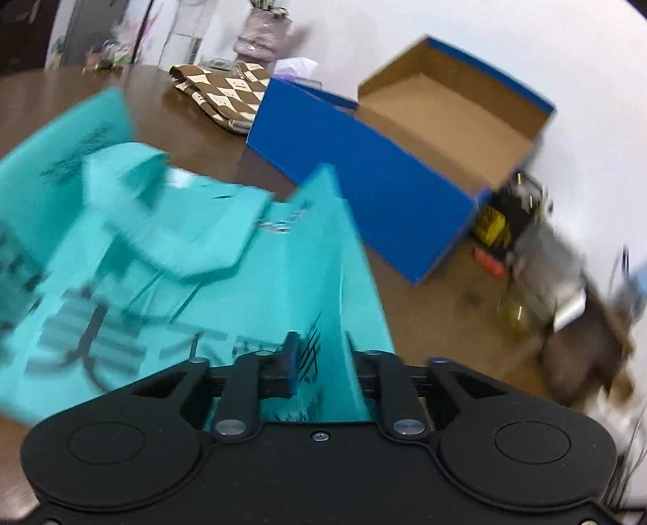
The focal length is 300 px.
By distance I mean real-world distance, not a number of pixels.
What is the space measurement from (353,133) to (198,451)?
30.1cm

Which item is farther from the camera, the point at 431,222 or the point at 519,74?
the point at 519,74

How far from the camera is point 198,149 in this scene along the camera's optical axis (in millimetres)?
329

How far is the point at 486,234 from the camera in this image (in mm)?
497

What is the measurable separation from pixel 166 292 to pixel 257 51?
76.5cm

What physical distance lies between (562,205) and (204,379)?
64.2 centimetres

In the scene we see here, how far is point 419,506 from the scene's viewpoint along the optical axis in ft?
0.12

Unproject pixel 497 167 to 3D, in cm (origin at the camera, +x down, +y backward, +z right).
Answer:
(-15.1, -41.4, 27.7)

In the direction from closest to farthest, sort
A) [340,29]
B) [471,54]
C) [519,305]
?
[519,305]
[471,54]
[340,29]

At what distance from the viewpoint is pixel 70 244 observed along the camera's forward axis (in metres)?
0.15

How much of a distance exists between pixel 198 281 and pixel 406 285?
0.632 feet

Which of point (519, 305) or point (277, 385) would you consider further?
point (519, 305)

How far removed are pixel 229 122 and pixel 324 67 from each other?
470 millimetres

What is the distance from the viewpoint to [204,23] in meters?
0.57

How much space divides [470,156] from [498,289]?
0.693 ft

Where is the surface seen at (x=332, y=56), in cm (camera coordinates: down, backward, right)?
(-54.8, -67.9, 2.6)

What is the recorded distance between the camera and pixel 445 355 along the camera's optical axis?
0.24 metres

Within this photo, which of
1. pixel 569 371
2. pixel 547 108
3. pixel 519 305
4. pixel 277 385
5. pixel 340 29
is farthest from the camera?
pixel 340 29

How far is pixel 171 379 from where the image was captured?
0.240 ft

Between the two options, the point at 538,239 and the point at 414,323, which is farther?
the point at 538,239

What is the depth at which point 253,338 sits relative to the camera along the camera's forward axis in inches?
6.68

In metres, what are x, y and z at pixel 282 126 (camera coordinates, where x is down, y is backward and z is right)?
(-0.166, -0.347, -0.050)

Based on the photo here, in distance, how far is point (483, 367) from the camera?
24.3cm
